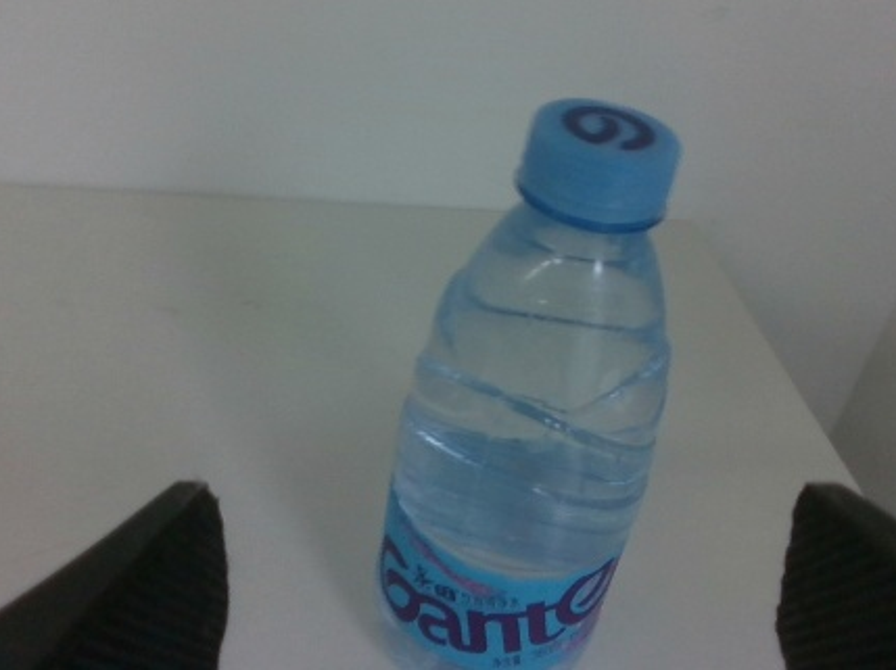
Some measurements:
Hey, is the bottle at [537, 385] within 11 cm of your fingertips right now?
yes
